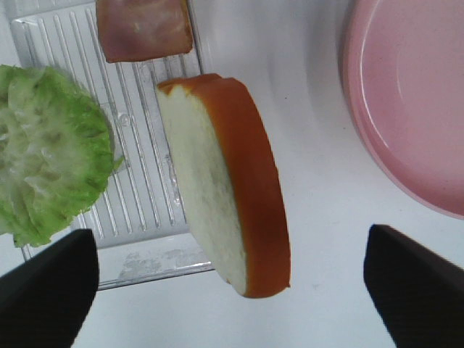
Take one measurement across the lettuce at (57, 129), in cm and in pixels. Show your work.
Physical size ≈ 10.9 cm
Opposite edges: (57, 71), (57, 231)
Size in pixels = 231 − 71 = 160 px
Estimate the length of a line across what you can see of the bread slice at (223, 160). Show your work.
Physical size ≈ 9.7 cm
Opposite edges: (202, 75), (257, 297)
Size in pixels = √((257 − 202)² + (297 − 75)²) = 229 px
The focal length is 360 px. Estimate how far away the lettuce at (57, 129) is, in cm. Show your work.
Distance = focal length × physical size / size in pixels = 360 × 10.9 / 160 = 24.5 cm
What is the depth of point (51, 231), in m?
0.24
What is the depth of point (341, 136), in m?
0.26
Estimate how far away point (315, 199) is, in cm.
26.9
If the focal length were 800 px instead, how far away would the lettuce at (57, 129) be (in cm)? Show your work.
Distance = focal length × physical size / size in pixels = 800 × 10.9 / 160 = 54.5 cm
